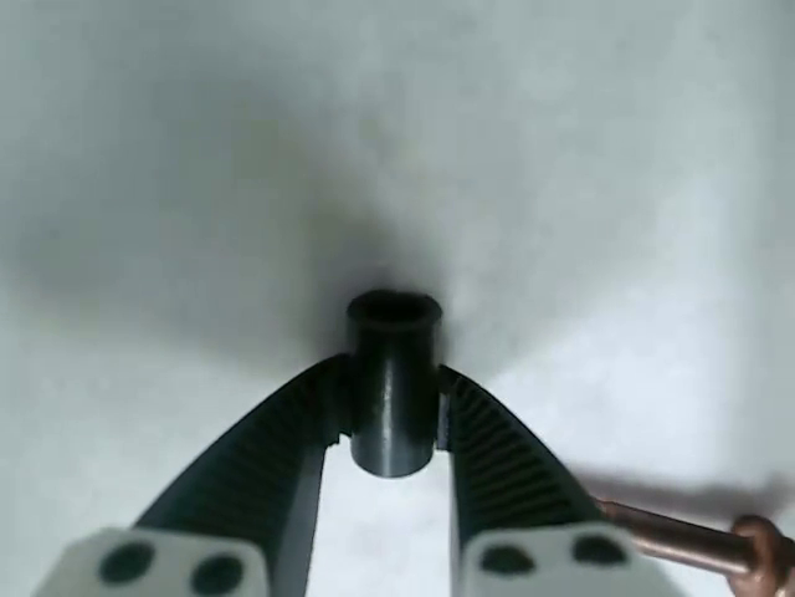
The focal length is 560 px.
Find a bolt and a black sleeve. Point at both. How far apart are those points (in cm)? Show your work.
Bolt: at (682, 536), depth: about 13.3 cm
Black sleeve: at (394, 374), depth: about 11.2 cm
Offset in the image plane: about 7.9 cm
Depth offset = 13.3 - 11.2 = 2.1 cm
Distance = sqrt(offset in the image plane^2 + depth offset^2) = sqrt(7.9^2 + 2.1^2) = 8.2 cm
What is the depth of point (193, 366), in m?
0.128
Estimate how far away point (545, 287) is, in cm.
12.0
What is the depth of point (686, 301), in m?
0.121
